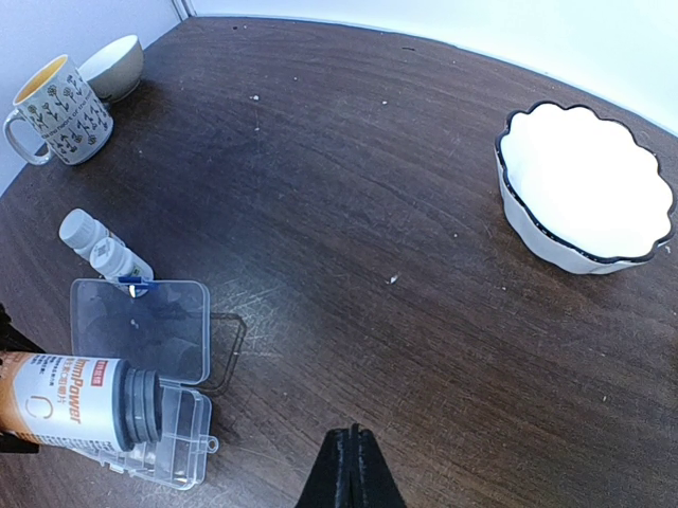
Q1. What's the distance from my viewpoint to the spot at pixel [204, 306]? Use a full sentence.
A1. Measured from the camera, the spot at pixel [204, 306] is 9.4 inches away.

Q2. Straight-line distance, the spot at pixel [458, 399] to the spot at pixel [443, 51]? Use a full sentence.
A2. The spot at pixel [443, 51] lies at a distance from the spot at pixel [458, 399] of about 14.0 inches.

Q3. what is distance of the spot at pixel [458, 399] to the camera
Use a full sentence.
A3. The range from the camera to the spot at pixel [458, 399] is 7.4 inches.

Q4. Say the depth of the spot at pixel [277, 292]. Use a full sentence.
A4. In this image, the depth of the spot at pixel [277, 292] is roughly 9.4 inches.

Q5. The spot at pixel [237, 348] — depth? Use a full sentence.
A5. From the look of it, the spot at pixel [237, 348] is 8.8 inches from the camera.

